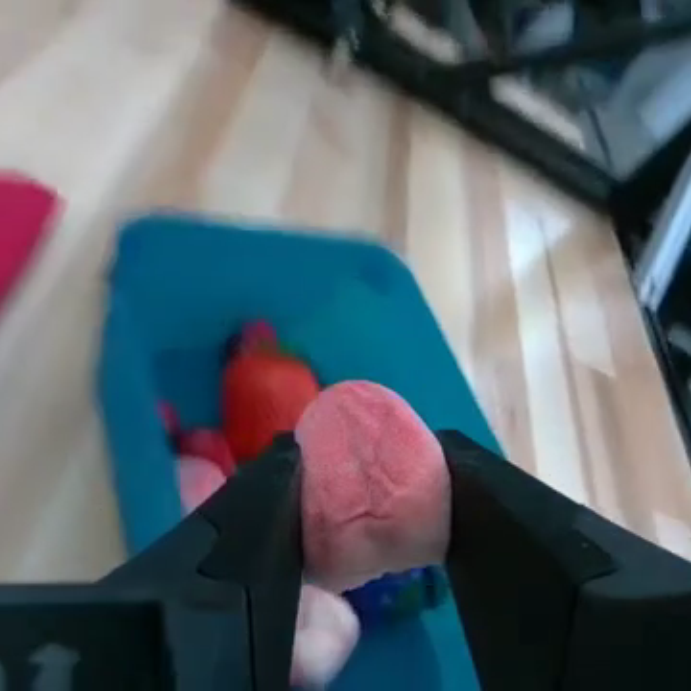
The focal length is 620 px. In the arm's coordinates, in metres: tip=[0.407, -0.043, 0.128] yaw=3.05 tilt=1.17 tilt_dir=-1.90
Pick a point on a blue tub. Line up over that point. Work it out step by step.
Blue tub: at (202, 277)
Where the gripper would land: (367, 459)
Error right in the image ≈ -0.015 m
Error up in the image ≈ 0.123 m
Image right, in the arm's axes = (cos(yaw), sin(yaw)) = (cos(3.05), sin(3.05)) = (-0.996, 0.091)
Image up, in the arm's axes = (-sin(yaw), cos(yaw)) = (-0.091, -0.996)
Move = error right × image right + error up × image up = -0.015 × (-0.996, 0.091) + 0.123 × (-0.091, -0.996) = (0.004, -0.124) m
Target = tip + move = (0.407, -0.043) + (0.004, -0.124) = (0.411, -0.167) m
Length of the move = √(0.004² + (-0.124)²) = 0.124 m
Lined up to begin with (within 0.02 m)? 0.124 ≥ 0.02, so no
